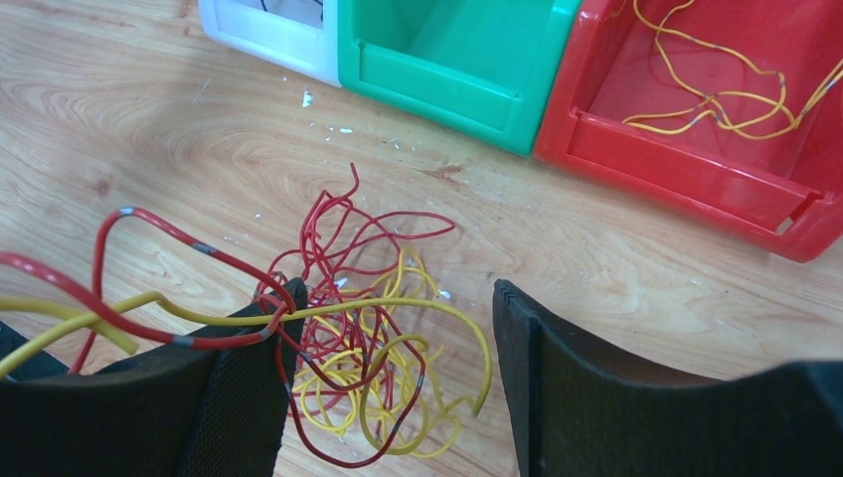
I need to know whether the red plastic bin at (759, 188) is less than 60 mm from the hand's fingertips. no
Does the white plastic bin at (282, 35) lie closer than 400 mm to the tips of the claw? yes
Could you tell me how far to the left or right the green plastic bin at (463, 52) is from the fingers, in mm? Best guess: 34 mm to the right.
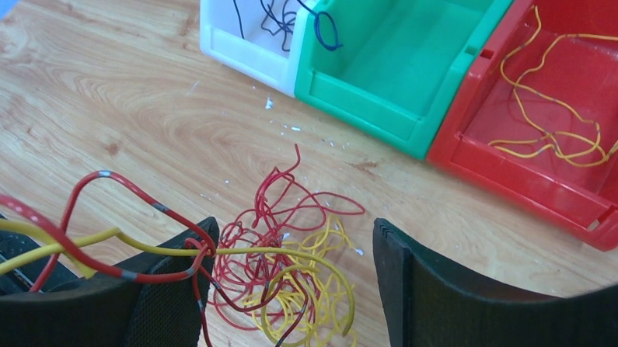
I need to know whether the red plastic bin at (585, 198) is less than 100 mm from the hand's fingertips. no
Does the white plastic bin at (253, 54) lie closer than 500 mm to the tips of the claw? yes
Could you tell me how far to the left or right the green plastic bin at (382, 83) is from the fingers, in mm? Best guess: 71 mm to the right.
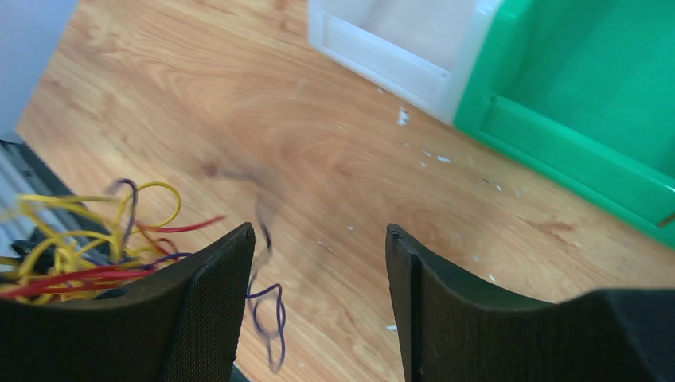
I need to know whether the green plastic bin at (568, 103) is less than 360 mm from the hand's fingertips. yes
Does the white bin at (432, 31) lie closer than 100 mm to the tips of the claw? no
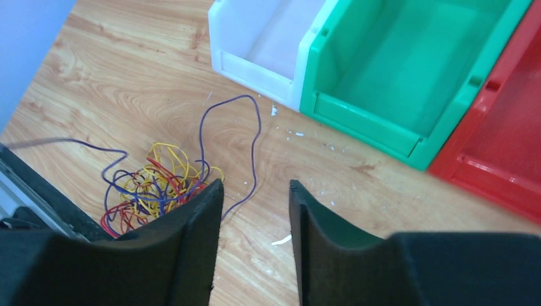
I need to know whether the red plastic bin at (506, 133) is less than 500 mm from the hand's fingertips. yes
Does the green plastic bin at (404, 53) lie closer than 400 mm to the tips of the claw? yes
